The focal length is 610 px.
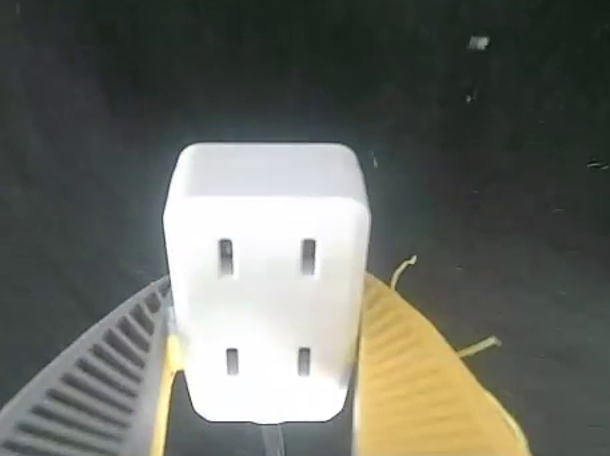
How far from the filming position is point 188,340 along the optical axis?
11.6 centimetres

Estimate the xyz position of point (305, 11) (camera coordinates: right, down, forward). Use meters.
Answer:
(0.000, -0.051, 0.143)

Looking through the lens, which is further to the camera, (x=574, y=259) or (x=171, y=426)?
(x=171, y=426)

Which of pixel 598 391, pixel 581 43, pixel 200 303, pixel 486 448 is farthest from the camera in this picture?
pixel 598 391

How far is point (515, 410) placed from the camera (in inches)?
7.53

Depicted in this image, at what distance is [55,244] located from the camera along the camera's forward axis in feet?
0.566

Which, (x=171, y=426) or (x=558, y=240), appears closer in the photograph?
(x=558, y=240)

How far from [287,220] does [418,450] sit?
0.040 meters

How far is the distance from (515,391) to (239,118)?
11.6cm

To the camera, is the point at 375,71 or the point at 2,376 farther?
the point at 2,376

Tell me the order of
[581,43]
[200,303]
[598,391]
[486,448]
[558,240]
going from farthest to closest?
[598,391] > [558,240] > [581,43] > [200,303] > [486,448]

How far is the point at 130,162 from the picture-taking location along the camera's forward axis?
0.161 metres

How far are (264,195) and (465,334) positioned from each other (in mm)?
102

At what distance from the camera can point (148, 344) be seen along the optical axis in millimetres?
104

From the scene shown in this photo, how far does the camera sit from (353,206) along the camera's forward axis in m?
0.101

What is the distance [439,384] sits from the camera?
0.098 m

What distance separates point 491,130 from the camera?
0.154 meters

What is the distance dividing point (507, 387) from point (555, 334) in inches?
0.88

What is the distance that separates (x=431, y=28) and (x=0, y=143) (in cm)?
11.5

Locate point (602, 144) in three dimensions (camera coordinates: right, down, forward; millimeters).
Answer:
(74, -21, 155)

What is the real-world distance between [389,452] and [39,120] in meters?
0.123

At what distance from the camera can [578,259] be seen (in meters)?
0.169

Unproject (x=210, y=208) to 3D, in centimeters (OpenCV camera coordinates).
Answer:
(-1.6, -0.3, 10.1)
